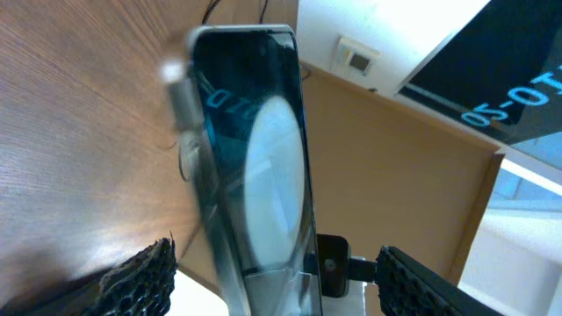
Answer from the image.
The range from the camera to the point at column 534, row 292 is 79.8 in.
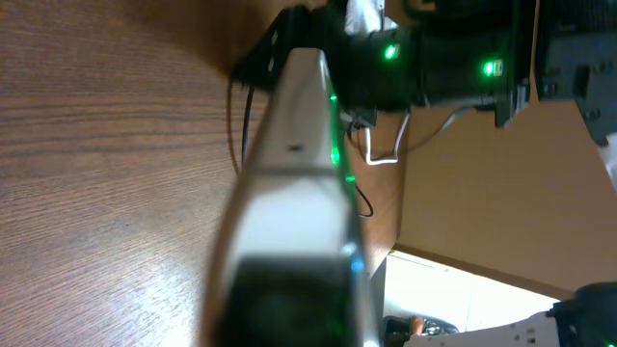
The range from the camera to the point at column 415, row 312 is 102.0 in.
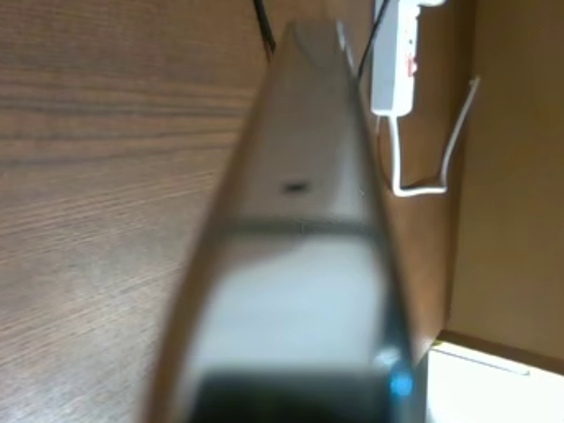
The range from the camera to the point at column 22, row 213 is 8.9 in.
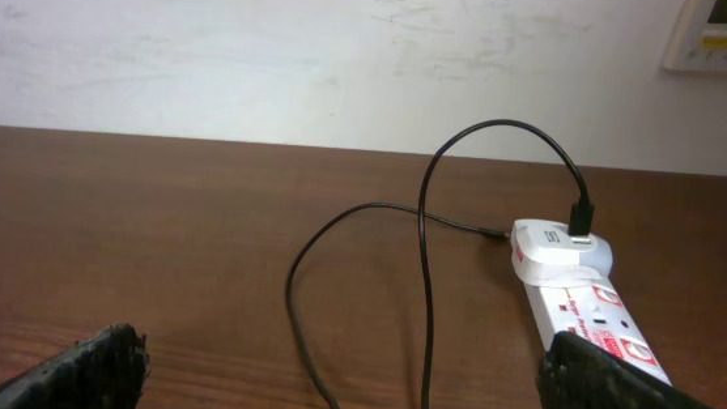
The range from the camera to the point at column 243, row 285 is 14.4 in.
